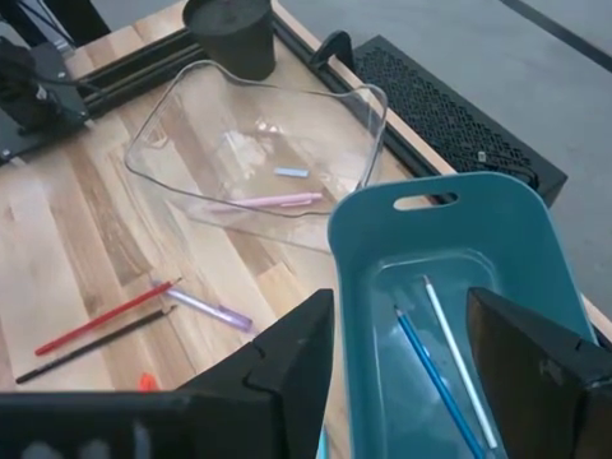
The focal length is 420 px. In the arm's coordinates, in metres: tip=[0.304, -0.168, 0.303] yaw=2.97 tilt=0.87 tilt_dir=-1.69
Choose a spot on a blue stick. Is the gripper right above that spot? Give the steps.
Blue stick: pixel (430, 370)
Where the gripper would land: (393, 417)
Gap right in the image ≈ 0.037 m
Gap up in the image ≈ 0.041 m
Image right, in the arm's axes = (cos(yaw), sin(yaw)) = (cos(2.97), sin(2.97)) = (-0.985, 0.171)
Image up, in the arm's axes = (-sin(yaw), cos(yaw)) = (-0.171, -0.985)
Move = gap right * image right + gap up * image up = 0.037 * (-0.985, 0.171) + 0.041 * (-0.171, -0.985) = (-0.043, -0.034) m
New position = tip + move = (0.304, -0.168) + (-0.043, -0.034) = (0.261, -0.202) m
Distance to move = sqrt((-0.043)^2 + (-0.034)^2) = 0.055 m
Lined up (within 0.02 m)? 0.055 >= 0.02, so no
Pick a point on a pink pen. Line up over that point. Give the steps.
Pink pen: pixel (270, 202)
Where the gripper would land: (393, 417)
Gap right in the image ≈ -0.141 m
Gap up in the image ≈ 0.244 m
Image right, in the arm's axes = (cos(yaw), sin(yaw)) = (cos(2.97), sin(2.97)) = (-0.985, 0.171)
Image up, in the arm's axes = (-sin(yaw), cos(yaw)) = (-0.171, -0.985)
Move = gap right * image right + gap up * image up = -0.141 * (-0.985, 0.171) + 0.244 * (-0.171, -0.985) = (0.097, -0.264) m
New position = tip + move = (0.304, -0.168) + (0.097, -0.264) = (0.401, -0.432) m
Distance to move = sqrt(0.097^2 + (-0.264)^2) = 0.281 m
Lined up before the move (within 0.02 m)? 0.281 >= 0.02, so no
